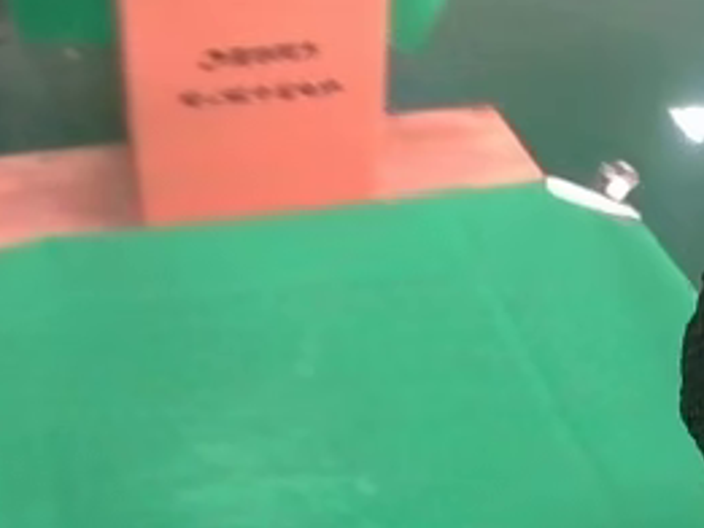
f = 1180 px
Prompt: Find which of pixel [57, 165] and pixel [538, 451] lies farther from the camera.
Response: pixel [57, 165]

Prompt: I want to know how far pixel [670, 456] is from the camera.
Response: 30.2 inches

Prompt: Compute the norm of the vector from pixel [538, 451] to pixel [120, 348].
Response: 11.8 inches

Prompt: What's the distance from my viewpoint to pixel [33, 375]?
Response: 31.8 inches

